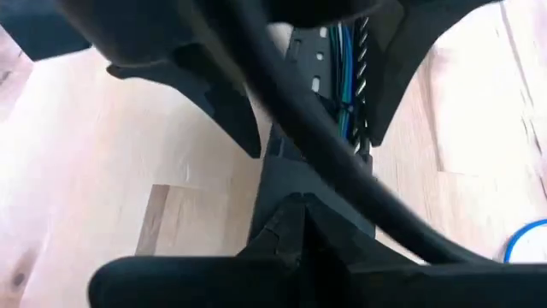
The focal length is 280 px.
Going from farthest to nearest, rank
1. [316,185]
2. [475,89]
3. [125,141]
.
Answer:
[475,89]
[125,141]
[316,185]

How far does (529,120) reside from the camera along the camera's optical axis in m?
0.17

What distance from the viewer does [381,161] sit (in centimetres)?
15.0

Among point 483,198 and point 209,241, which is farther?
point 483,198

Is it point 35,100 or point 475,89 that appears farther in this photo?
point 475,89

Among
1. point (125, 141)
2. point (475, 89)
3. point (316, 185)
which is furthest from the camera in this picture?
point (475, 89)

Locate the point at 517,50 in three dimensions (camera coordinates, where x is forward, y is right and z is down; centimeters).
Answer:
(18.5, 16.4, -7.0)

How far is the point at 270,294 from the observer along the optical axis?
0.04 meters

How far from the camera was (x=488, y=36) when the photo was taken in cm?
18.6

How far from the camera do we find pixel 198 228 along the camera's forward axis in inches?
5.05

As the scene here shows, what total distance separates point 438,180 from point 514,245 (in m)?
0.05

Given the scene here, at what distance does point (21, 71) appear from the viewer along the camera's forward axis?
0.466 ft

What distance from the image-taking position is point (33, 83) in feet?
0.46

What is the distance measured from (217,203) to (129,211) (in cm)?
4.0

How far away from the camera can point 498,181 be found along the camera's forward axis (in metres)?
0.15

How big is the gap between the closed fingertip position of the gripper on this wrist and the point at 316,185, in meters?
0.009

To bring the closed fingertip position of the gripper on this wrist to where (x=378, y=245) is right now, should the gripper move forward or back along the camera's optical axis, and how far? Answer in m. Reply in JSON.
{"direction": "back", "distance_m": 0.044}

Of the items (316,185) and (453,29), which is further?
(453,29)

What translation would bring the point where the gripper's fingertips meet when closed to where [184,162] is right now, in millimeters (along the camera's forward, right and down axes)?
(28, -55, -15)

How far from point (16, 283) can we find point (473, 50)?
27.6 centimetres

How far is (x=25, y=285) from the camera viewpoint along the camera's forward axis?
113 millimetres

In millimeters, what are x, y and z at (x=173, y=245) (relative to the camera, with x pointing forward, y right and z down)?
(125, -46, 41)

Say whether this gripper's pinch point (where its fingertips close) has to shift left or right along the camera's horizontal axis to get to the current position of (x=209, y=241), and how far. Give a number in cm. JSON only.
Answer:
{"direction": "left", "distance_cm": 4.0}

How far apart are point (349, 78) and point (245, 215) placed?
78 mm

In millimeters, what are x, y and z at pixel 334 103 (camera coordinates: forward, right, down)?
(120, 26, -23)

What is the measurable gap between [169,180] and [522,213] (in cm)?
18.8

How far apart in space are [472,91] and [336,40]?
10.5cm
